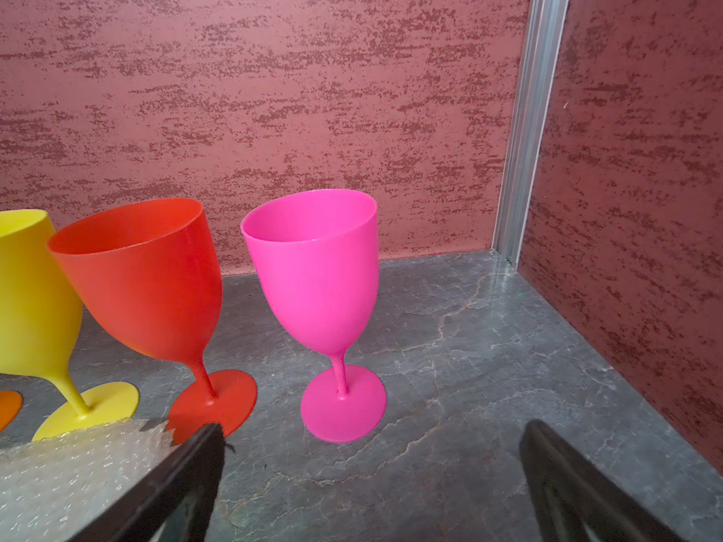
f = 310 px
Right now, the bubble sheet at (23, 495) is 9.9 inches from the gripper tips.
